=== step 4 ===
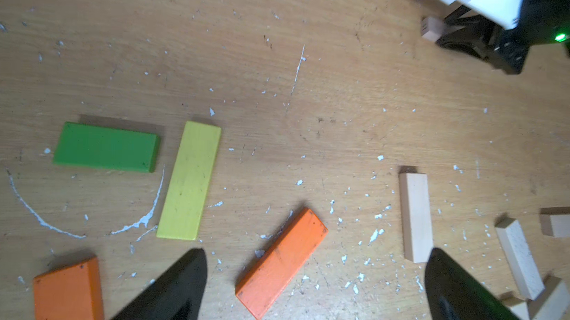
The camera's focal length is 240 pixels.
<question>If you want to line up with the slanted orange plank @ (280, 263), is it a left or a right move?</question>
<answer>Left</answer>
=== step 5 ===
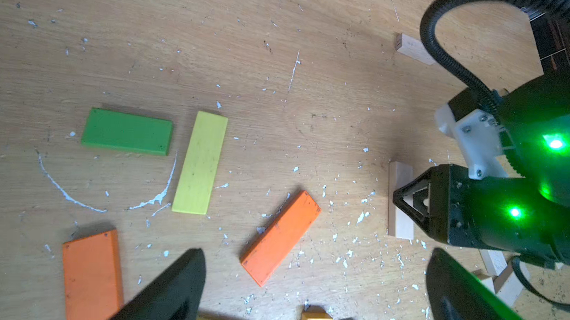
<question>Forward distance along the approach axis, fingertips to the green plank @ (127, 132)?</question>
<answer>119mm</answer>
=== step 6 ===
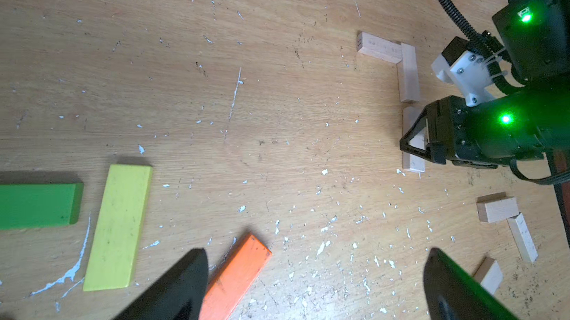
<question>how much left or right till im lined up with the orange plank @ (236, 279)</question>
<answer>Left 69mm</answer>
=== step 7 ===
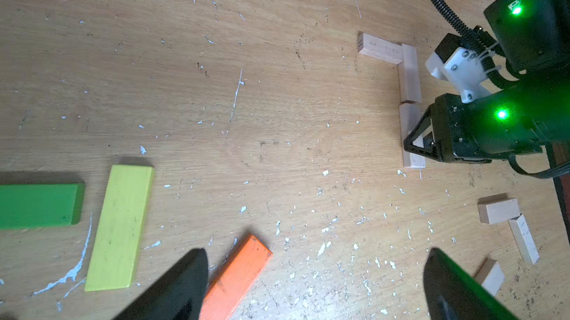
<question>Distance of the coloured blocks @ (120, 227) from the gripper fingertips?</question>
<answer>184mm</answer>
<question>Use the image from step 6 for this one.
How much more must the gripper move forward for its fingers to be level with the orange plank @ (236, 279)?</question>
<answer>73mm</answer>
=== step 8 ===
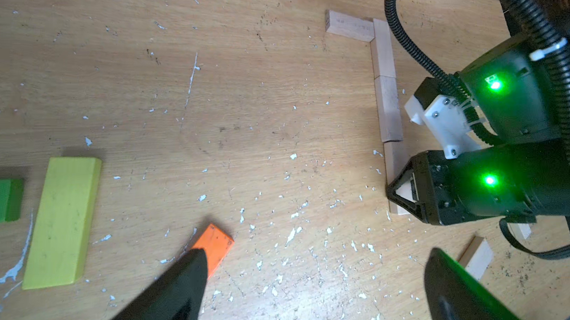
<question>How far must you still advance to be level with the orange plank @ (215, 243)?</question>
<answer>87mm</answer>
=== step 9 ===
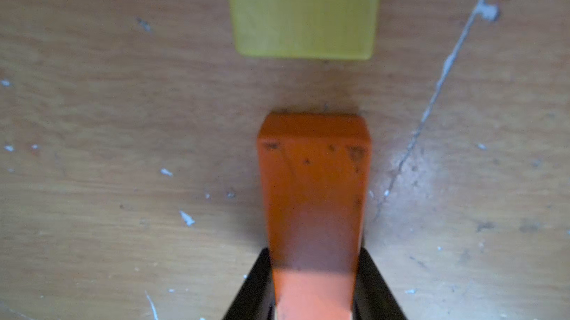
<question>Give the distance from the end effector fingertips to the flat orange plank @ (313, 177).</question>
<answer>50mm</answer>
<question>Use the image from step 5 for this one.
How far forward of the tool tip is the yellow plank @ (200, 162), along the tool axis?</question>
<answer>122mm</answer>
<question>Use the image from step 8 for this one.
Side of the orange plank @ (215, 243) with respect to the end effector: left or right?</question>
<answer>Left</answer>
